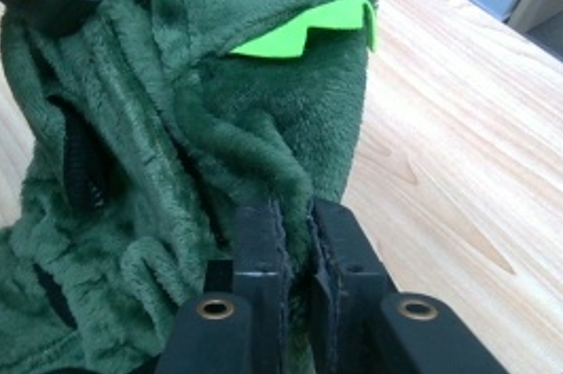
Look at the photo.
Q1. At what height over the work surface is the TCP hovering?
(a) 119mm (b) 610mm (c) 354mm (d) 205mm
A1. a

